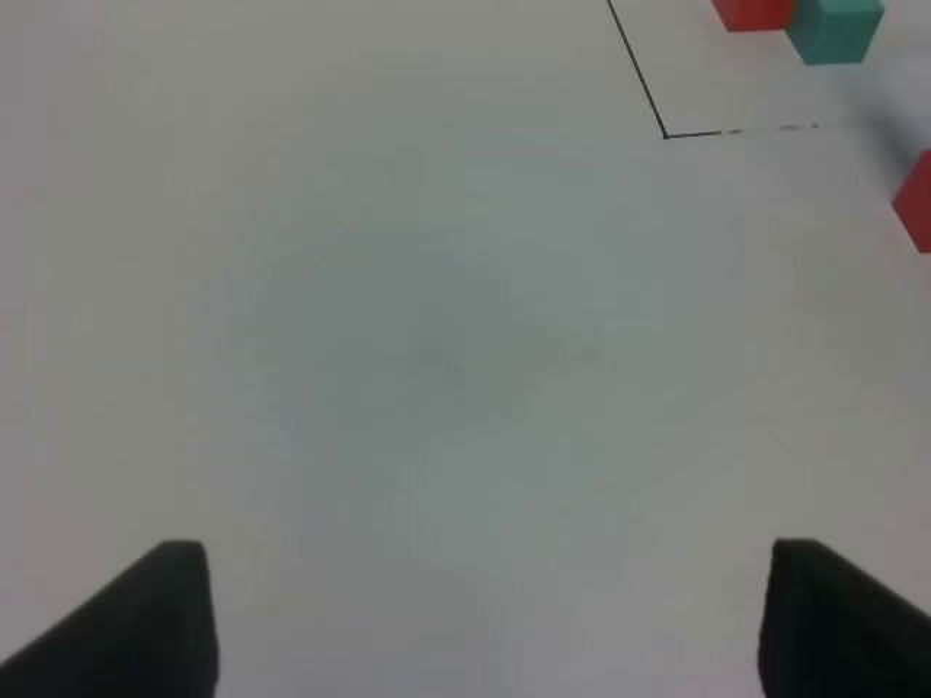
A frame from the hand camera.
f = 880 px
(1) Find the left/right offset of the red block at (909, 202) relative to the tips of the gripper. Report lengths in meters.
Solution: 0.231 m to the right, roughly.
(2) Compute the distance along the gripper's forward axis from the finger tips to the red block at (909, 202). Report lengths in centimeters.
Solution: Something like 36.4 cm.
